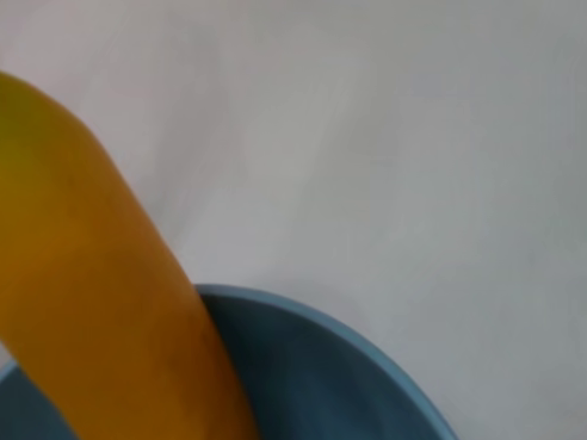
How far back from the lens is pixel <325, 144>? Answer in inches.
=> 11.1 in
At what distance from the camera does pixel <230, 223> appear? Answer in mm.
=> 277 mm
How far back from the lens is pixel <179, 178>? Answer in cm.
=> 29.2 cm
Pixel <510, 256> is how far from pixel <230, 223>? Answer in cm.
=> 10.3 cm
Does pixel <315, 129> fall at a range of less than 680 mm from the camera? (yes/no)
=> yes
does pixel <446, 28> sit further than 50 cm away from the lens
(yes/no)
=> no
